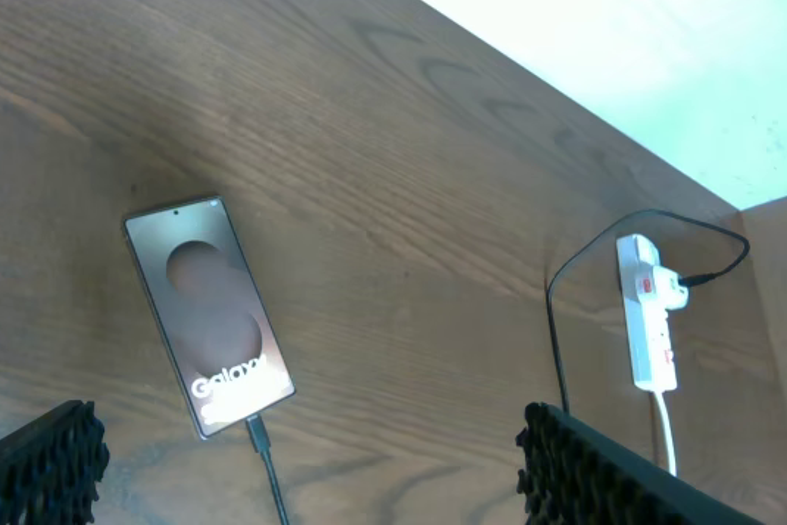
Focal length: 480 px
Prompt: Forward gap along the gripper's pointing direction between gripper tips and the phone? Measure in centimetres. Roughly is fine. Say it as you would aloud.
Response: Twenty-one centimetres.

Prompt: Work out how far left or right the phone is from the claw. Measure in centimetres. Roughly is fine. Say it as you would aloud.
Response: Eight centimetres to the left.

